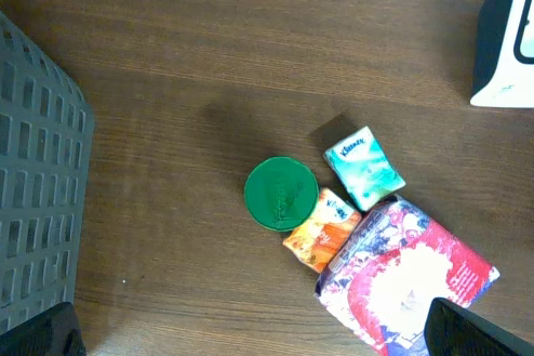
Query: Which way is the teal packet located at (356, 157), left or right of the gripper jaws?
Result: The teal packet located at (356, 157)? right.
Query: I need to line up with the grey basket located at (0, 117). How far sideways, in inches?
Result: That's 6.9 in to the left.
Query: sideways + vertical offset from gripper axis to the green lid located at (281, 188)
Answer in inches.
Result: The sideways and vertical offset from the gripper's axis to the green lid located at (281, 188) is 0.9 in to the right and 2.3 in down.
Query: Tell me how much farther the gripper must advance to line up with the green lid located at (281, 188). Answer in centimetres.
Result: The green lid located at (281, 188): 21.0 cm.
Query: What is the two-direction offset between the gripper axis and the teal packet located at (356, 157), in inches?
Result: Move the gripper 4.1 in to the right and 2.0 in down.
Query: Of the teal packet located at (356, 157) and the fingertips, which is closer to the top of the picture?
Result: The teal packet located at (356, 157) is nearer the top of the picture than the fingertips.
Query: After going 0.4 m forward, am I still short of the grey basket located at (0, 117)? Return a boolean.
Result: False
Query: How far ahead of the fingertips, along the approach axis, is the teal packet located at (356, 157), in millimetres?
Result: About 271 mm.
